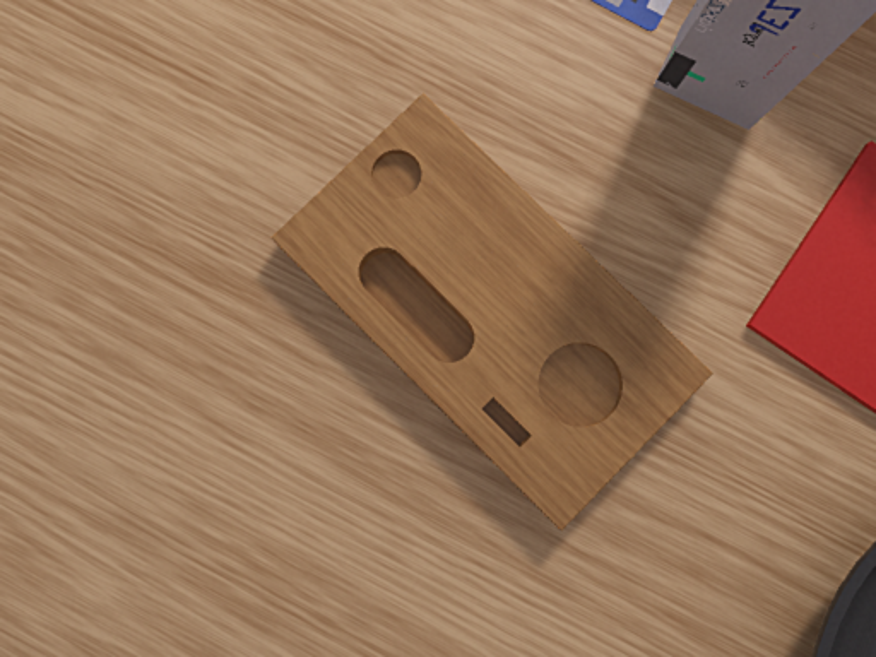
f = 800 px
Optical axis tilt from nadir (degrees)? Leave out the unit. 7
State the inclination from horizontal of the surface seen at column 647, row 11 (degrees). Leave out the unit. 0
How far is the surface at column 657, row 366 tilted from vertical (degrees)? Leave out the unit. 90
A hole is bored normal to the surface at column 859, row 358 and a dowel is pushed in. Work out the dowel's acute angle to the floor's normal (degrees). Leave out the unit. 0
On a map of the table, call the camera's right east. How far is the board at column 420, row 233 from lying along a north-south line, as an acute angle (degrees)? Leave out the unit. 46
